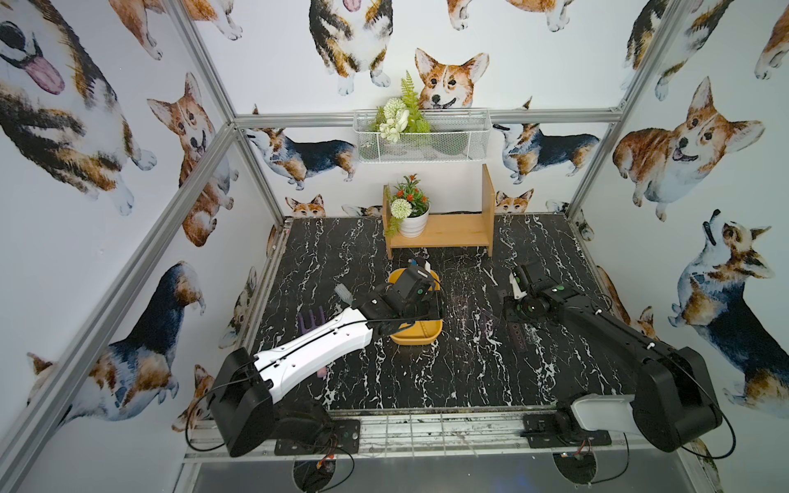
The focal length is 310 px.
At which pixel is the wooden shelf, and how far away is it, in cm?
(441, 231), 109.1 cm
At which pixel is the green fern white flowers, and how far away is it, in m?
(396, 117), 0.807 m
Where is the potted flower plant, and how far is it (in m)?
(409, 207), 0.949 m
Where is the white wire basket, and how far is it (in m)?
(384, 135), 0.844 m
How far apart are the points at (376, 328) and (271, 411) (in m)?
0.193
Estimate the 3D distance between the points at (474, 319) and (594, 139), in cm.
72.5
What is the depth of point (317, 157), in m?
1.067
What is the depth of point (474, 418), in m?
0.786
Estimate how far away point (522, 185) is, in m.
1.175
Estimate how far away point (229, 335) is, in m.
0.930
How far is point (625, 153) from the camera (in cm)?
97.3
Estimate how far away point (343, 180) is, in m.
1.142
